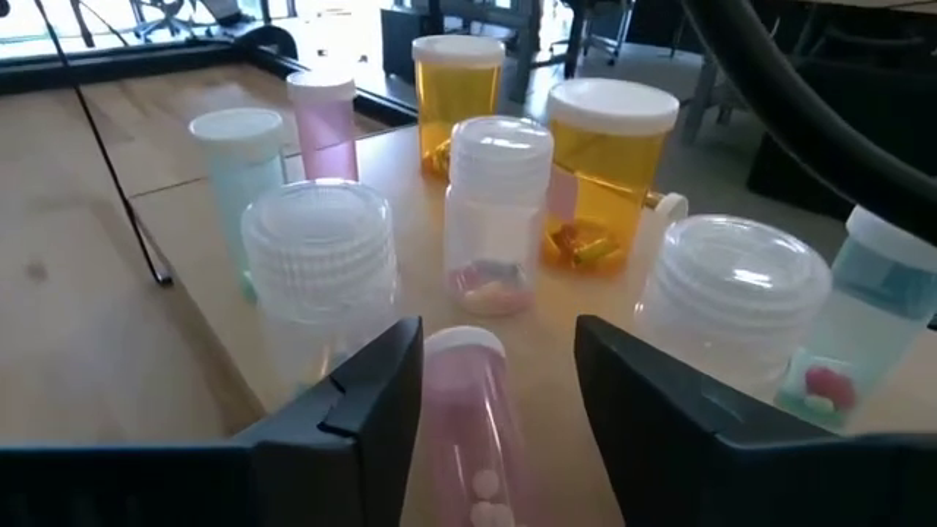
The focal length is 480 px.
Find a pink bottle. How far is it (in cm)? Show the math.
Pixel: (319, 88)
Endpoints: (297, 126), (353, 124)
Span in pixels = √((353 − 297)² + (126 − 124)²) = 56 px
Actual span ≈ 2.3 cm
Depth = focal length × actual span ÷ span in pixels = 480 × 2.3 ÷ 56 = 19.7 cm
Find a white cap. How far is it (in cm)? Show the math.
Pixel: (609, 107)
Endpoints: (548, 97), (677, 116)
Span in pixels = √((677 − 548)² + (116 − 97)²) = 130 px
Actual span ≈ 4.3 cm
Depth = focal length × actual span ÷ span in pixels = 480 × 4.3 ÷ 130 = 15.9 cm
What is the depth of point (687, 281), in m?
0.11
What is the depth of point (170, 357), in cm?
21.3
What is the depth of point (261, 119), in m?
0.15
